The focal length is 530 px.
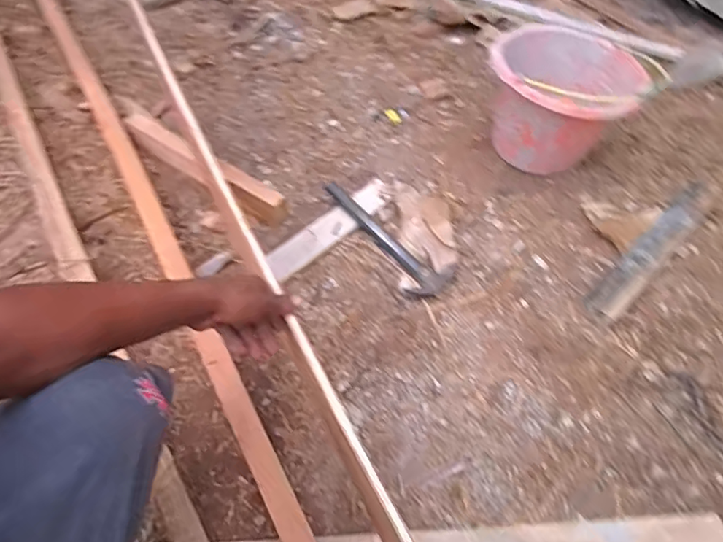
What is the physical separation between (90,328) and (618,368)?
76.3cm

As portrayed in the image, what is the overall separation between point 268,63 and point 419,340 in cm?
88.4

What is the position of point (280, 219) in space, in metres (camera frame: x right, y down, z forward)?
(-0.160, -0.100, 1.036)

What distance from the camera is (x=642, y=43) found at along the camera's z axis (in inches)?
55.39

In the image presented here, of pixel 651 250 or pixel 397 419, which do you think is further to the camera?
pixel 651 250

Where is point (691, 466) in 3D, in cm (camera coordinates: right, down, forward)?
(47.8, 28.3, 75.3)

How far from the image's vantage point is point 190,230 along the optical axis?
1.005 m

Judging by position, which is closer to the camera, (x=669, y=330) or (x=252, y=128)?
(x=669, y=330)

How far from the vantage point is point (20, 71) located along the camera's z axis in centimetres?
134.6

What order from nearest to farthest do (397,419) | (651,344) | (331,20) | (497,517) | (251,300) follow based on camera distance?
(251,300) < (497,517) < (397,419) < (651,344) < (331,20)

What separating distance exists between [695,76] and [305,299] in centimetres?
119.1

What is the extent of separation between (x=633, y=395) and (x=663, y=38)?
3.686ft

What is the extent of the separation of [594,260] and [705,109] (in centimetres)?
64.6

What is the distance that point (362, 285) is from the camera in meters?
0.936

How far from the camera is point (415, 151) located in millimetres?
1169

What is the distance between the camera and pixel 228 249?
0.985m

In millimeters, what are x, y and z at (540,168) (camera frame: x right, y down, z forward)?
(374, -215, 1104)

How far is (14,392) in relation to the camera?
0.383 metres

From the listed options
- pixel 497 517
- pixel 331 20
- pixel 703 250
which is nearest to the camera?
pixel 497 517

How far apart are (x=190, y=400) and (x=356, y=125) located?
71.4cm

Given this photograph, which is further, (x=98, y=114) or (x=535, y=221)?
(x=98, y=114)

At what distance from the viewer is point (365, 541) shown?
0.687 meters

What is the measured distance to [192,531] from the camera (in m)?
0.629
